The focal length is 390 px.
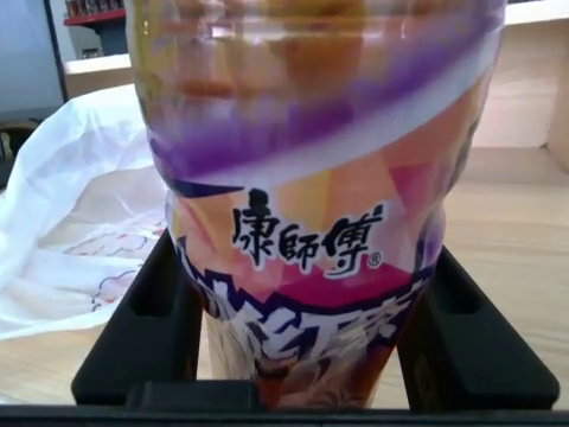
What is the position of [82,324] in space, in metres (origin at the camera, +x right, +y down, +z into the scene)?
(-0.140, 0.077, 0.261)

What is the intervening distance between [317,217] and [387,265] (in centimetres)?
1.8

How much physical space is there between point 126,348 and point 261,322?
1.04 inches

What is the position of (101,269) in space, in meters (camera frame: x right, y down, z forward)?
(-0.168, 0.052, 0.347)

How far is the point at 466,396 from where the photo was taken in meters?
0.067

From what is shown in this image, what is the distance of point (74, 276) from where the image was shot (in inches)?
13.24

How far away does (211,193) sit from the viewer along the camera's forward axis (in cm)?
6.7

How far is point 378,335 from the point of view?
8.5cm

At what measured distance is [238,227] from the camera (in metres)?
0.069

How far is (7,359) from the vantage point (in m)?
0.258

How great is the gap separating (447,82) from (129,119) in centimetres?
47.8

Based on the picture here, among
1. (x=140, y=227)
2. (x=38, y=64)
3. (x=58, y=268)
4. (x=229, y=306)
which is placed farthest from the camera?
(x=38, y=64)

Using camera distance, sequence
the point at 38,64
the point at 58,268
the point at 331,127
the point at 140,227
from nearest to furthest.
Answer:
the point at 331,127
the point at 58,268
the point at 140,227
the point at 38,64

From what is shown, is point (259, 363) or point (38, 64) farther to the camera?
point (38, 64)

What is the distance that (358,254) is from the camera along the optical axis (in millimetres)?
70

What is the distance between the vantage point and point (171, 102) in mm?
62

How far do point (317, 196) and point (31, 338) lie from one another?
0.300 m

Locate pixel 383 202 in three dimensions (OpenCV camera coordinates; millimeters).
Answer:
(17, -2, 67)

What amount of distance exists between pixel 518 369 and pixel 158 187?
493mm

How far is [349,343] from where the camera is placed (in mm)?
82

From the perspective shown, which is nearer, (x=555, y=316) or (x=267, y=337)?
(x=267, y=337)

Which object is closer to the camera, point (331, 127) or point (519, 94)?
point (331, 127)

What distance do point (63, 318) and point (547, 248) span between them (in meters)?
0.383
